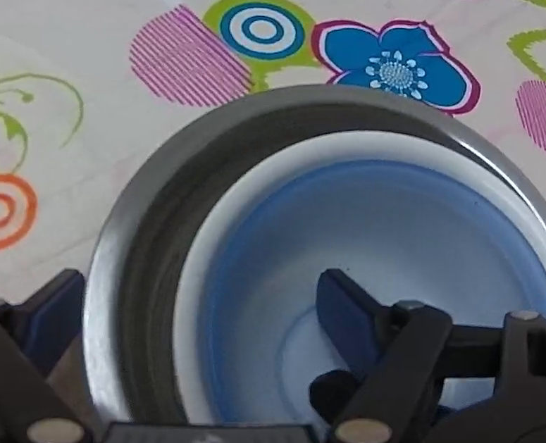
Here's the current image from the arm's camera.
From the lens, the surface at [154, 234] is about 0.122 metres away.
The camera is separated from the blue bowl at [373, 234] by 0.158 metres.
The steel bowl at [140, 213] is at a depth of 0.122 metres.
Of the pair the surface at [519, 128] and the surface at [380, 125], the one farther out is the surface at [519, 128].
